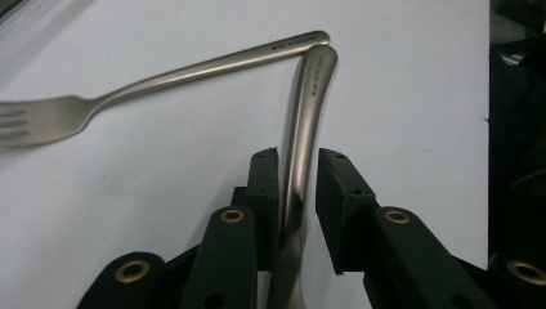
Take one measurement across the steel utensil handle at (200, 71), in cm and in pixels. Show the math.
Actual size ≈ 12.6 cm
Edge pixels: (99, 100), (328, 36)
Size in pixels = sqrt((328 - 99)^2 + (100 - 36)^2) = 238 px
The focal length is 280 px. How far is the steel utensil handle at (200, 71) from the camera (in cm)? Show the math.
Distance from the camera = focal length * actual size / size in pixels = 280 * 12.6 / 238 = 14.8 cm
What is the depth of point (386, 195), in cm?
12.7
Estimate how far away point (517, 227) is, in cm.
18.0
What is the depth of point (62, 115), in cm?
12.6
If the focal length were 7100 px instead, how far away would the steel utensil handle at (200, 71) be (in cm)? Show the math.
Distance from the camera = focal length * actual size / size in pixels = 7100 * 12.6 / 238 = 375.9 cm
